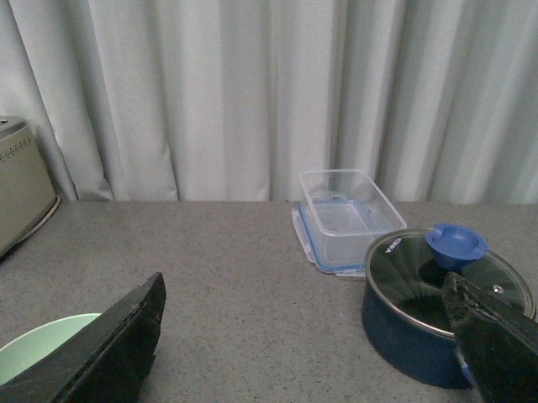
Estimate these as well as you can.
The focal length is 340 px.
left/right shift for the green bowl @ (30, 348):
248 mm to the left.
Image vertical correction to aim the jaws at the green bowl @ (30, 348):
Down.
the green bowl @ (30, 348) z-depth:
332 mm.
